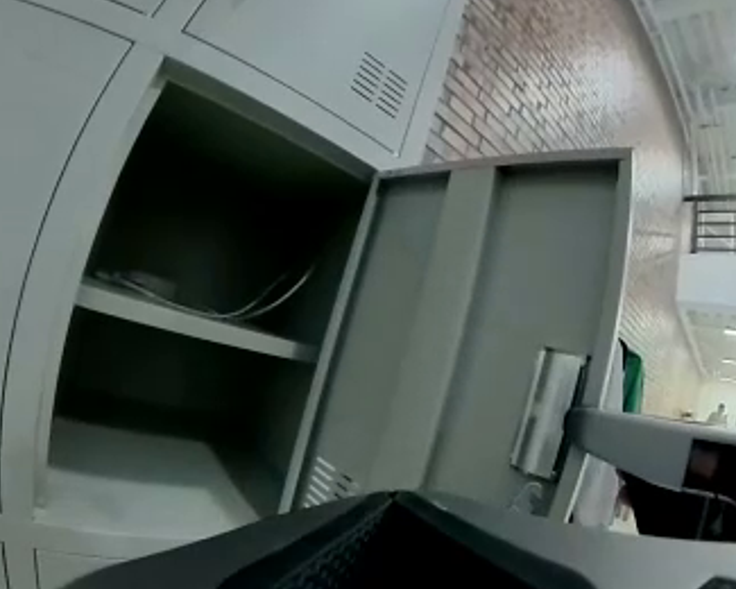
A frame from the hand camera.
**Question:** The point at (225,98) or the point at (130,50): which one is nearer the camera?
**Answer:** point at (130,50)

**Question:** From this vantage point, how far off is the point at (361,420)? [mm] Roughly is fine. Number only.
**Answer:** 318

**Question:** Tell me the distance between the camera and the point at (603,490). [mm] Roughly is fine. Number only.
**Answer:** 685

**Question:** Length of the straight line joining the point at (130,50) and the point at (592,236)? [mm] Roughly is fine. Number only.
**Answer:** 414

